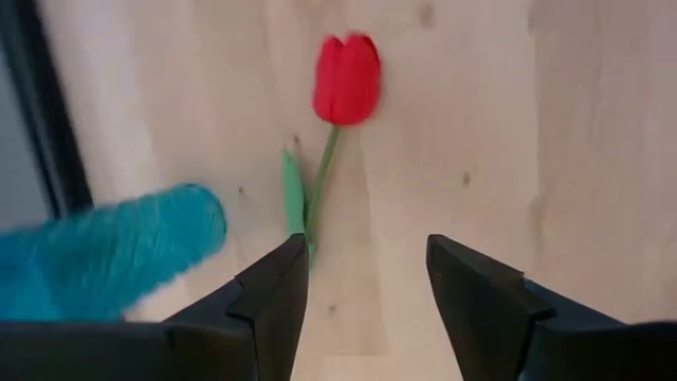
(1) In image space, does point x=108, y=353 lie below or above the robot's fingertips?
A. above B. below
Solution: B
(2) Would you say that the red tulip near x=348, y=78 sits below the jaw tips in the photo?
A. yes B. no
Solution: B
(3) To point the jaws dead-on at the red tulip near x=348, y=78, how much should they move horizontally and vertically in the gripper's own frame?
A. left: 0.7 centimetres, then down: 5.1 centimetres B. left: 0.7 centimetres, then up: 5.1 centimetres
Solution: B
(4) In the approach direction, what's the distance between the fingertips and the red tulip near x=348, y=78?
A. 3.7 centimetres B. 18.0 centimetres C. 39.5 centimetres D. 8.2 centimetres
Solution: D
